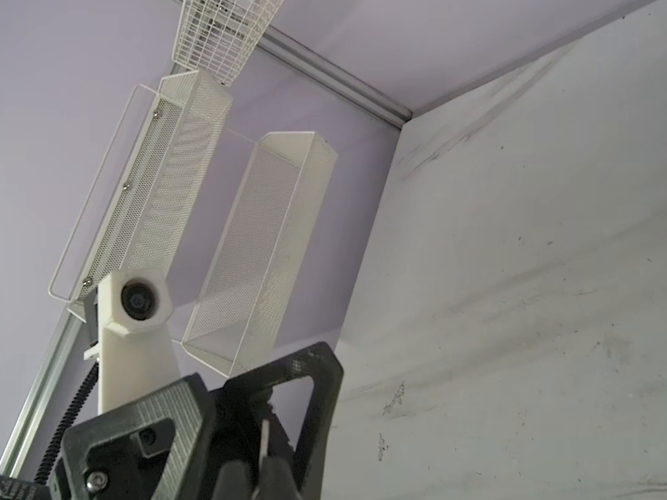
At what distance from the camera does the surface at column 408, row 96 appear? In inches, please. roughly 31.5 inches
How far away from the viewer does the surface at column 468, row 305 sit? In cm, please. roughly 52.5 centimeters
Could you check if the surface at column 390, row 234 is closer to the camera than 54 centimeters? no
